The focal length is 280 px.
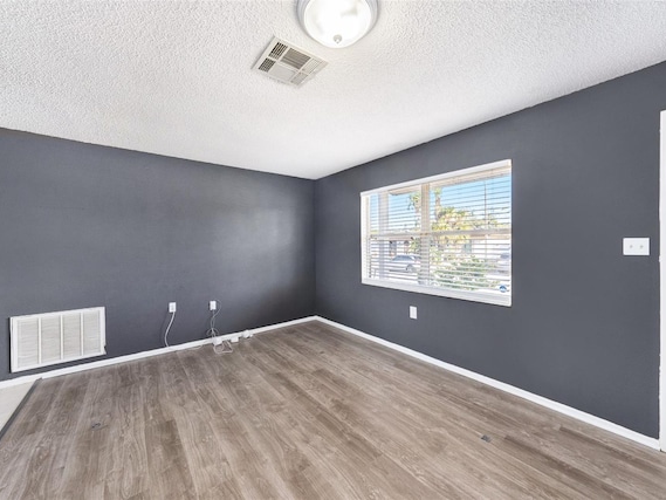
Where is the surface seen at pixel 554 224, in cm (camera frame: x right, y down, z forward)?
(173, -20, 216)

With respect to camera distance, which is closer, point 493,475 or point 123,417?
point 493,475

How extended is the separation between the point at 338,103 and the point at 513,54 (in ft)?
3.85

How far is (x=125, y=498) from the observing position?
1438mm

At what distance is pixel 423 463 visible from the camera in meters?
1.66

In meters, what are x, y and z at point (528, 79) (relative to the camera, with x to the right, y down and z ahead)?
(1.35, -1.17, 1.90)

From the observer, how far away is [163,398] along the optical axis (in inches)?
93.5

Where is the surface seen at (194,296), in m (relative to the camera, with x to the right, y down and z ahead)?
(-1.79, 0.61, 3.63)

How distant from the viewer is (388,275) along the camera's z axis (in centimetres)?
365

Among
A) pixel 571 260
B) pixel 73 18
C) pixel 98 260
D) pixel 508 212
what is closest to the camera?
pixel 73 18

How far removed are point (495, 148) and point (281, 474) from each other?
9.72 feet

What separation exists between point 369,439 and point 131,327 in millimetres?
2897

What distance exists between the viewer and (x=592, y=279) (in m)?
1.98

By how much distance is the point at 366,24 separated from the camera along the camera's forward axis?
139 centimetres

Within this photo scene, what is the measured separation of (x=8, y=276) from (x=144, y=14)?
2854 mm

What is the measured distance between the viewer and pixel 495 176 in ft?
8.38

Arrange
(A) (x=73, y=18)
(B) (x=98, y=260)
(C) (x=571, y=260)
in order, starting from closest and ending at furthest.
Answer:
(A) (x=73, y=18), (C) (x=571, y=260), (B) (x=98, y=260)

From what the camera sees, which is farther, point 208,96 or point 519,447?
point 208,96

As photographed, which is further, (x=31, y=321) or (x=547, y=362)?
(x=31, y=321)

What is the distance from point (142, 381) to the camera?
269cm

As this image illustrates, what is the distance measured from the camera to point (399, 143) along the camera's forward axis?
3096 mm

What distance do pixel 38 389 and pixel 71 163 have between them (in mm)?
2193

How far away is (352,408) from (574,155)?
2571 mm
